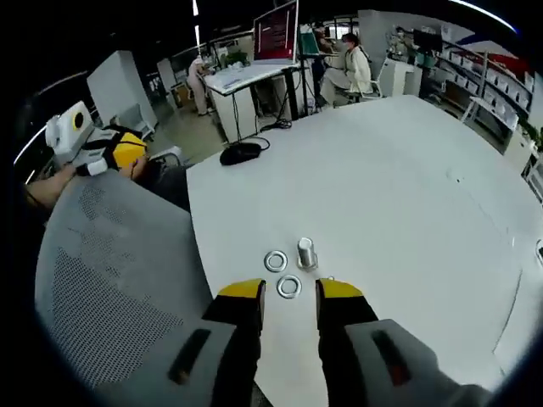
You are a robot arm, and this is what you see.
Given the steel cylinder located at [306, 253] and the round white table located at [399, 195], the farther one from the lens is the round white table.
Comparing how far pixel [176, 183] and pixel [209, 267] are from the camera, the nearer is pixel [209, 267].
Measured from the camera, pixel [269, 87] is 220.4 cm away.
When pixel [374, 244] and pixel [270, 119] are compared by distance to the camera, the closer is pixel [374, 244].
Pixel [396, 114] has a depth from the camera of 53.9 cm.
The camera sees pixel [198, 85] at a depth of 280.2 cm.
